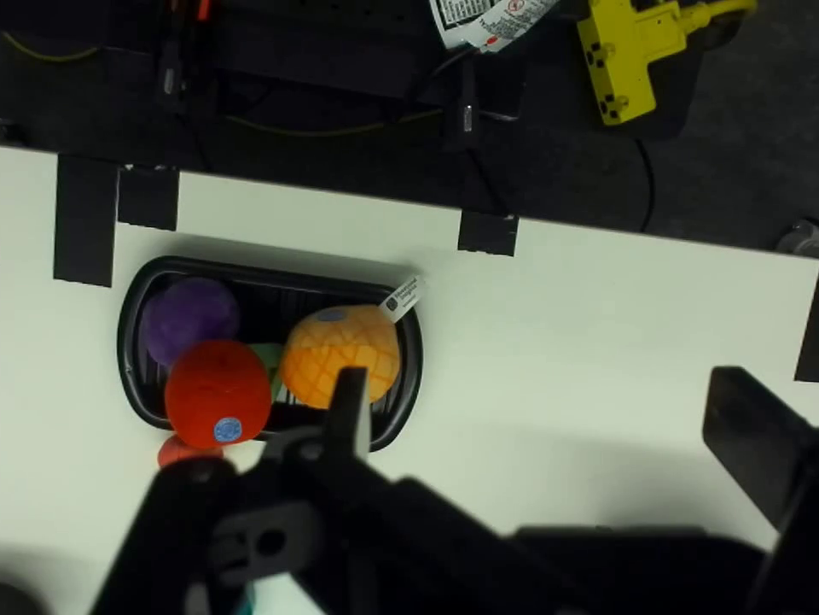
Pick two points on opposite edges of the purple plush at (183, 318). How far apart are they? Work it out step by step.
Actual size ≈ 8.1 cm
Edges: (142, 338), (233, 296)
Size in the image = √((233 − 142)² + (338 − 296)²) = 100 px
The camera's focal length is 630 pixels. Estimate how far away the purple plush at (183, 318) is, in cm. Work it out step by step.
Depth = focal length × actual size ÷ size in the image = 630 × 8.1 ÷ 100 = 51.0 cm
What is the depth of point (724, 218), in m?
1.349
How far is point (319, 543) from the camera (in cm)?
11.7
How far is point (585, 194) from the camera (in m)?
1.326
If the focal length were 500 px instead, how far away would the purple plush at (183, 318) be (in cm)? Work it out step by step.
Depth = focal length × actual size ÷ size in the image = 500 × 8.1 ÷ 100 = 40.5 cm
